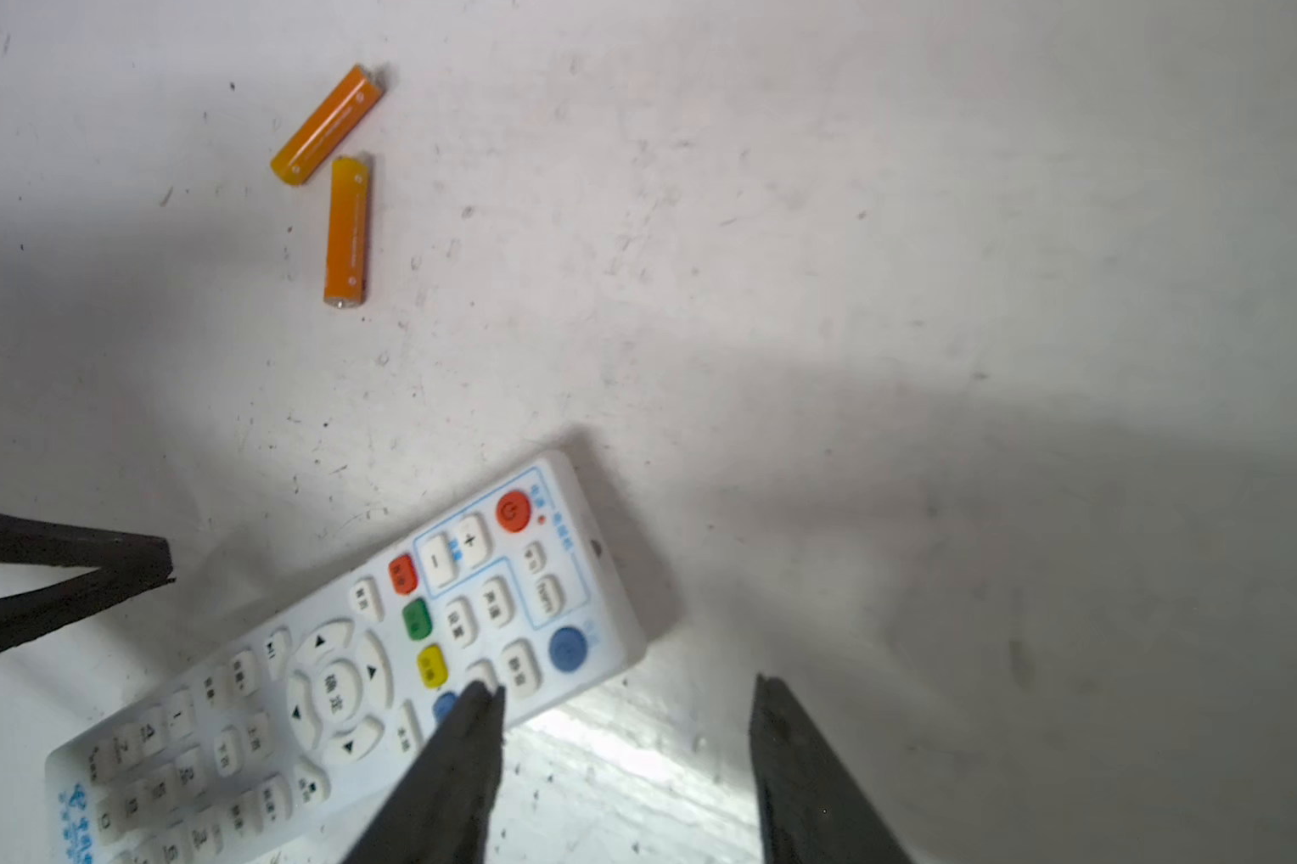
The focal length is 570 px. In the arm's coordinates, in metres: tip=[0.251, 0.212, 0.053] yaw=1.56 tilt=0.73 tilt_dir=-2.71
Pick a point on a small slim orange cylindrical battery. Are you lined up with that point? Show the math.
Small slim orange cylindrical battery: pixel (353, 98)
Spot straight below the gripper: (685, 644)
Gap right in the image ≈ -0.100 m
Gap up in the image ≈ 0.148 m
Image right, in the arm's axes = (cos(yaw), sin(yaw)) = (cos(1.56), sin(1.56)) = (0.011, 1.000)
Image up, in the arm's axes = (-sin(yaw), cos(yaw)) = (-1.000, 0.011)
Move = gap right × image right + gap up × image up = -0.100 × (0.011, 1.000) + 0.148 × (-1.000, 0.011) = (-0.149, -0.098) m
New position = tip + move = (0.251, 0.212) + (-0.149, -0.098) = (0.102, 0.114) m
Length of the move = √((-0.149)² + (-0.098)²) = 0.178 m
Lined up (within 0.02 m)? 0.178 ≥ 0.02, so no
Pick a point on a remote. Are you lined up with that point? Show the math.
Remote: pixel (291, 727)
Spot straight below the gripper: (685, 644)
Gap right in the image ≈ -0.099 m
Gap up in the image ≈ -0.022 m
Image right, in the arm's axes = (cos(yaw), sin(yaw)) = (cos(1.56), sin(1.56)) = (0.011, 1.000)
Image up, in the arm's axes = (-sin(yaw), cos(yaw)) = (-1.000, 0.011)
Move = gap right × image right + gap up × image up = -0.099 × (0.011, 1.000) + (-0.022) × (-1.000, 0.011) = (0.021, -0.099) m
New position = tip + move = (0.251, 0.212) + (0.021, -0.099) = (0.272, 0.113) m
Length of the move = √(0.021² + (-0.099)²) = 0.101 m
Lined up (within 0.02 m)? 0.101 ≥ 0.02, so no
